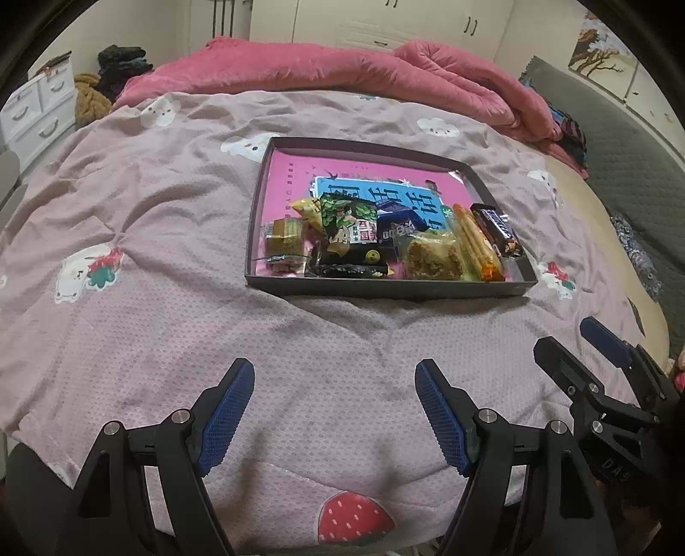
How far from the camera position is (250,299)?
0.19 m

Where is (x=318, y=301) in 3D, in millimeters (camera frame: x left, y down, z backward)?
(15, 6, -205)

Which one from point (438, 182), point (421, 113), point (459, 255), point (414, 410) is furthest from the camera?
point (421, 113)

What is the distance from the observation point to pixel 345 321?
0.21m

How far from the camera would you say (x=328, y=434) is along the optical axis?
16.3 centimetres

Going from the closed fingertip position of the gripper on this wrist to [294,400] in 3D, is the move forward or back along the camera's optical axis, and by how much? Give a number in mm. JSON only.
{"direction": "forward", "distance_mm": 41}

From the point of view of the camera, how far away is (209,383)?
0.533 feet

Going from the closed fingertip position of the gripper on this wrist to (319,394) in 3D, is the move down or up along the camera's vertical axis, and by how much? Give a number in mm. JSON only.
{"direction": "down", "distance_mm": 37}

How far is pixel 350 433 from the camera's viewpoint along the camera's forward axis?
166 mm

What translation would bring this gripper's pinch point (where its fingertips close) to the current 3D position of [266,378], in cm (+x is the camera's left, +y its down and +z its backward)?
(4.9, 2.6, -4.5)

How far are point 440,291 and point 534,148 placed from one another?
1.18 m

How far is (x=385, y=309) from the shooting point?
8.68 inches

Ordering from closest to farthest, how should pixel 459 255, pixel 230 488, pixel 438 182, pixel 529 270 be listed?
1. pixel 230 488
2. pixel 459 255
3. pixel 529 270
4. pixel 438 182

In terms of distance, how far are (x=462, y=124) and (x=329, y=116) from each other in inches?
12.16

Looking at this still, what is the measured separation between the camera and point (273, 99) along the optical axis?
0.39 metres

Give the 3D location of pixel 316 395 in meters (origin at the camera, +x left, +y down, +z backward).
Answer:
(0.015, 0.072, -0.177)

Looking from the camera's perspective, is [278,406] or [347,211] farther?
[347,211]

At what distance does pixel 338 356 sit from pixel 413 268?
0.10 m

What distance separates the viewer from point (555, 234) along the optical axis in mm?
338

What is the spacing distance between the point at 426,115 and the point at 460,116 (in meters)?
0.10

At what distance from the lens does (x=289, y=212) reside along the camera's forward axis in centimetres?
26.6

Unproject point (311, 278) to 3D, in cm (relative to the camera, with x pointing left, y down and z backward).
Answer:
(1.9, -1.1, -19.2)

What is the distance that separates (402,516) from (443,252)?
21.5 cm

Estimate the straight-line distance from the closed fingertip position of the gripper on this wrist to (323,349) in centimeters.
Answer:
6.7

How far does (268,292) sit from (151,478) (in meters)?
0.17

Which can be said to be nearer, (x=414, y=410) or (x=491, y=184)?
(x=414, y=410)

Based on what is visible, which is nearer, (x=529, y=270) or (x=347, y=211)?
(x=347, y=211)
